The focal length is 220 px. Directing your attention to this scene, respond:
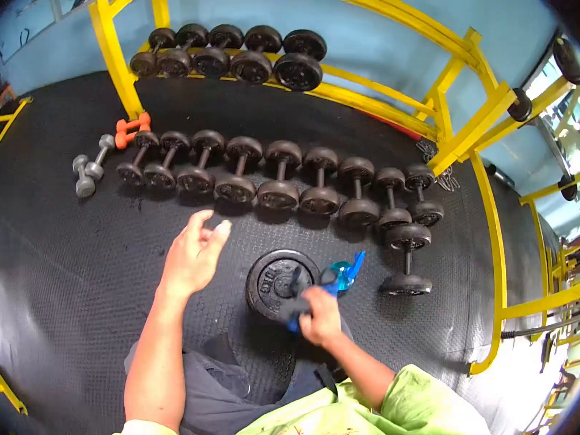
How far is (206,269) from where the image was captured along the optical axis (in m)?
0.27

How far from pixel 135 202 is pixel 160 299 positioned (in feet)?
2.28

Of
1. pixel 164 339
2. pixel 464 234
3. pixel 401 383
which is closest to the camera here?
pixel 164 339

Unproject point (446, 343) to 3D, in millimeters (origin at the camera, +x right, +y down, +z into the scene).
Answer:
(755, 587, 735)

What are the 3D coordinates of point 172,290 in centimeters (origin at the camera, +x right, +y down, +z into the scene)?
(-15.0, 9.4, 24.6)

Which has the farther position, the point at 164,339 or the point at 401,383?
the point at 401,383

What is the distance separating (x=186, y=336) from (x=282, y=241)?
466 millimetres

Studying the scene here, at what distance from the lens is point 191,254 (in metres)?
0.27

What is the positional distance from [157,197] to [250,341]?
64.7cm

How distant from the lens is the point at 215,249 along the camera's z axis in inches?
11.05

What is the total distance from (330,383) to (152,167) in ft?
2.80

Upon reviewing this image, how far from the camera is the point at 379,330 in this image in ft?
2.34

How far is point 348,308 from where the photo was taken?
0.73 metres

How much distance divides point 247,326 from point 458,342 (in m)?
1.03

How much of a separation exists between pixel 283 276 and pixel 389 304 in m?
0.51

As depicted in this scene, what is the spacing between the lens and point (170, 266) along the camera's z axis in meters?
0.27

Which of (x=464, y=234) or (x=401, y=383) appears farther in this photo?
(x=464, y=234)

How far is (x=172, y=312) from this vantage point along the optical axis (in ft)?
0.78

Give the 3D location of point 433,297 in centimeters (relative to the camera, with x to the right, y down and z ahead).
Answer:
(65.2, 35.5, 80.8)

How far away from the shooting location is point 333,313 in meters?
0.44

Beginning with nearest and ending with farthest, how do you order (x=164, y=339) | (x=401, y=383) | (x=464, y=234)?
(x=164, y=339)
(x=401, y=383)
(x=464, y=234)

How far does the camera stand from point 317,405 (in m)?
0.33
